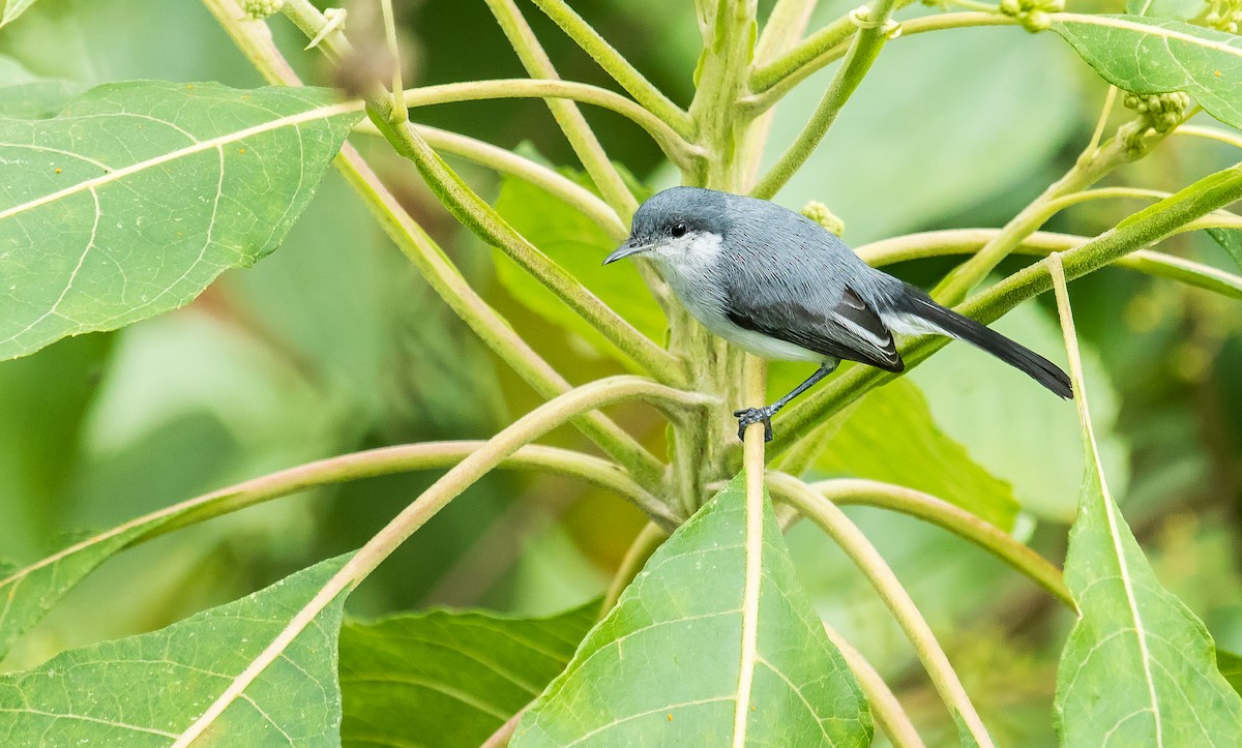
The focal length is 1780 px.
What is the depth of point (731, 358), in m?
0.369
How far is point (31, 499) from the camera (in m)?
0.469
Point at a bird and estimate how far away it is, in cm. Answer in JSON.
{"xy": [794, 291], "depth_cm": 43.3}
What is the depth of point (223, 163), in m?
0.311
